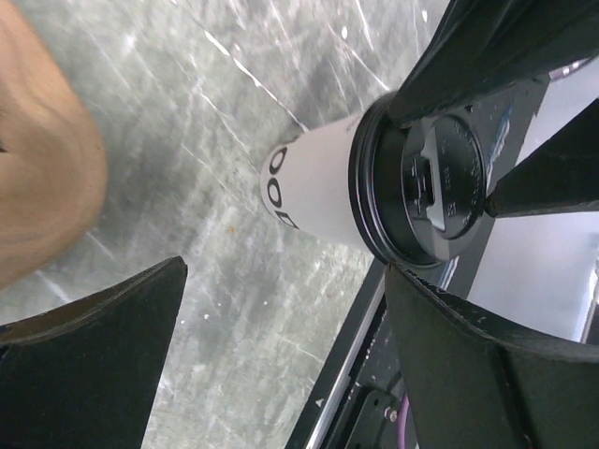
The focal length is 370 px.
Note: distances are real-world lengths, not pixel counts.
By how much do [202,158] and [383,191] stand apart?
124 millimetres

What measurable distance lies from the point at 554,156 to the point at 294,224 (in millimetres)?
146

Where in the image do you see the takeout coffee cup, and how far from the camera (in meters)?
[314, 192], 0.190 meters

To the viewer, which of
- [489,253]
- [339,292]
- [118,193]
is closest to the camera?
[118,193]

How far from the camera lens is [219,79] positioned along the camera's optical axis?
22.9 centimetres

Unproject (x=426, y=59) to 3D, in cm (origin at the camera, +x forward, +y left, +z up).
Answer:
(13.6, -4.8, 6.3)

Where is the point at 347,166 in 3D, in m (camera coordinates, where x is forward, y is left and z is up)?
(0.163, -0.022, 0.027)

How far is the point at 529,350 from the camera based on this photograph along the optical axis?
0.063 metres

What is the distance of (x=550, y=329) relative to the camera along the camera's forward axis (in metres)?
0.576

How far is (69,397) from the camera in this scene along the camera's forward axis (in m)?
0.076

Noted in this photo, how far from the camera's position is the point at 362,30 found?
0.294m

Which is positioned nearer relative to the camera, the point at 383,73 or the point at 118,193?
the point at 118,193

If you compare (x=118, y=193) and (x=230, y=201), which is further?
(x=230, y=201)

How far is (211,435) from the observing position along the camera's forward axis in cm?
24.8

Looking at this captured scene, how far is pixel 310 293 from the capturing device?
0.943 feet

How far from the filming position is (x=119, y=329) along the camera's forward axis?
0.097 meters

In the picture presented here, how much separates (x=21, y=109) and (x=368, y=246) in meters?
0.142

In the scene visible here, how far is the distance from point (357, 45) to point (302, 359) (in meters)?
0.255
